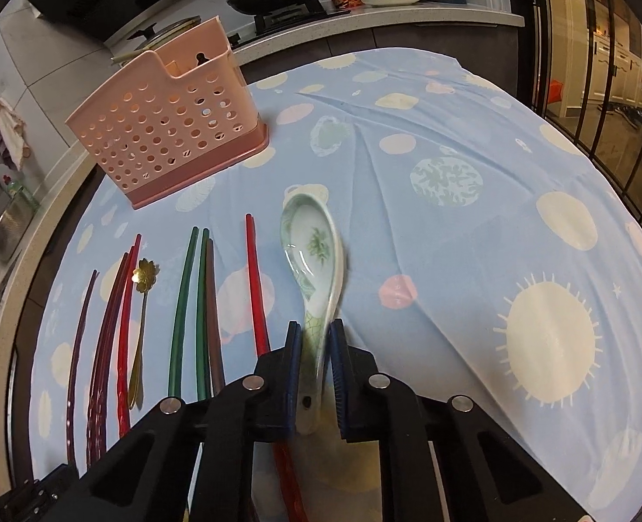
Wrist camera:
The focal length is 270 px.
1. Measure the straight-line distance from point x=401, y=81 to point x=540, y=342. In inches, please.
roughly 12.3 in
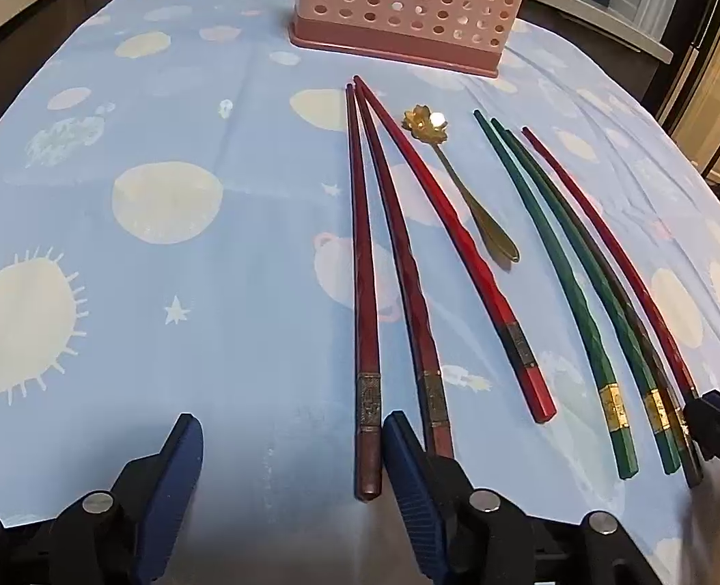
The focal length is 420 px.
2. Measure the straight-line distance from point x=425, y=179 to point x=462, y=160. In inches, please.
roughly 1.6 in
